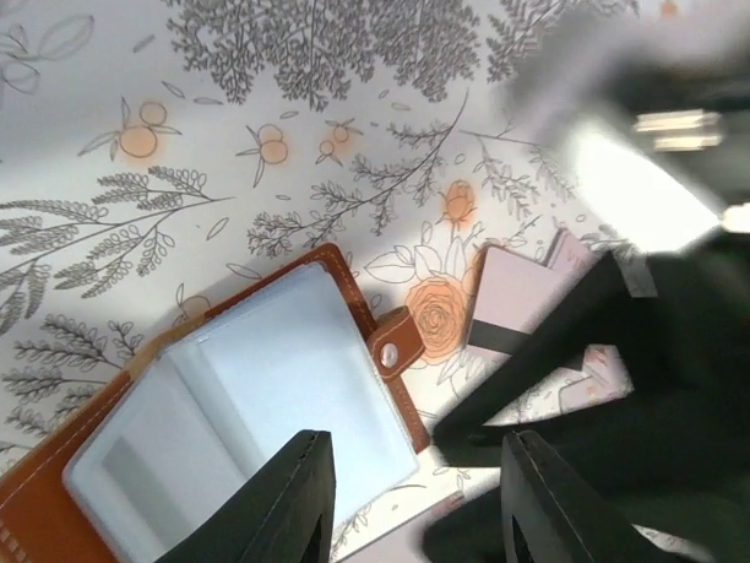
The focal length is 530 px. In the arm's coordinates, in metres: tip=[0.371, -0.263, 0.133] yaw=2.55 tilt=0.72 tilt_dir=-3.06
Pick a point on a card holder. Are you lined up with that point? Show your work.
Card holder: pixel (31, 526)
Where the gripper would land if it went straight down: (247, 366)
Gap right in the picture ≈ -0.061 m
Gap up in the picture ≈ -0.025 m
Picture right, in the arm's axes = (cos(yaw), sin(yaw)) = (cos(2.55), sin(2.55)) = (-0.830, 0.558)
Picture up, in the arm's axes = (-sin(yaw), cos(yaw)) = (-0.558, -0.830)
Move = gap right × picture right + gap up × picture up = -0.061 × (-0.830, 0.558) + (-0.025) × (-0.558, -0.830) = (0.065, -0.013) m
New position = tip + move = (0.371, -0.263) + (0.065, -0.013) = (0.436, -0.276) m
Length of the move = √(0.065² + (-0.013)²) = 0.066 m
Lined up (within 0.02 m)? 0.066 ≥ 0.02, so no
